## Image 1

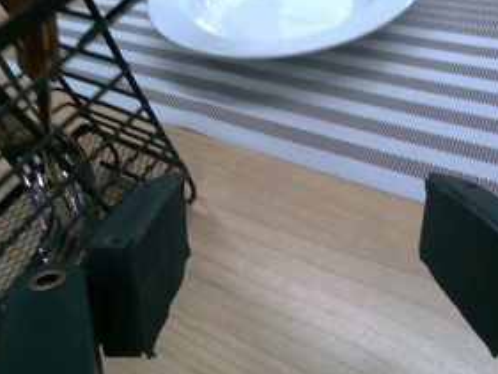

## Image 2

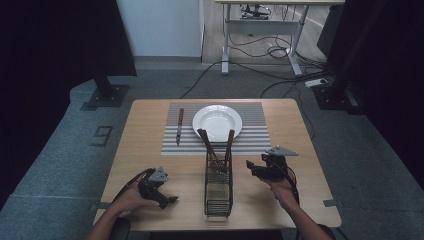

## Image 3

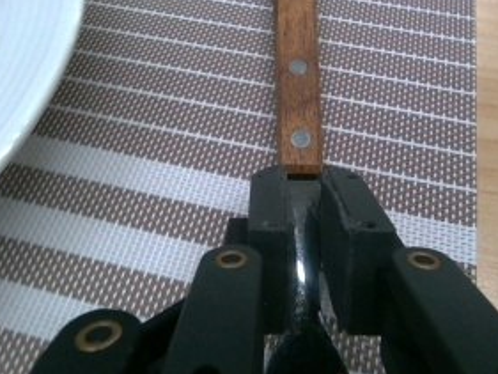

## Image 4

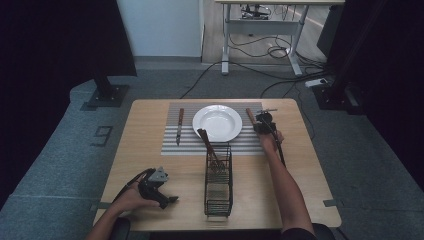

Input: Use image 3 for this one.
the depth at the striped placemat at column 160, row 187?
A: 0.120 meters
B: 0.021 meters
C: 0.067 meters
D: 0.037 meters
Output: A: 0.120 meters
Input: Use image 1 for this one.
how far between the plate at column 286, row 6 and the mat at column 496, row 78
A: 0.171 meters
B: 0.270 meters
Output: A: 0.171 meters
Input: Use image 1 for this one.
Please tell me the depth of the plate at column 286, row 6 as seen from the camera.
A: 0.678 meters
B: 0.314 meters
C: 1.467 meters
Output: B: 0.314 meters
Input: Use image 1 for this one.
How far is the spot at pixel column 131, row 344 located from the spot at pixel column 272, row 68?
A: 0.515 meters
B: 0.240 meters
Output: B: 0.240 meters
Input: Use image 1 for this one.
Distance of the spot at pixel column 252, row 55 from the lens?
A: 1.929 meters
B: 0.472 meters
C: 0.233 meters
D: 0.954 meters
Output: C: 0.233 meters
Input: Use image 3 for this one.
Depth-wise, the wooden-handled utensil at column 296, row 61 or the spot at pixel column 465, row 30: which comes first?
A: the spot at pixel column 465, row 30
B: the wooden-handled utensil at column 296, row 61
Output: B: the wooden-handled utensil at column 296, row 61
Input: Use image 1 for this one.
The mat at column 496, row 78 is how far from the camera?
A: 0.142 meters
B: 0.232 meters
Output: B: 0.232 meters
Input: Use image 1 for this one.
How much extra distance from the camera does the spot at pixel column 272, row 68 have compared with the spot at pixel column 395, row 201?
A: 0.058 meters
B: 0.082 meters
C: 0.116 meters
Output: B: 0.082 meters
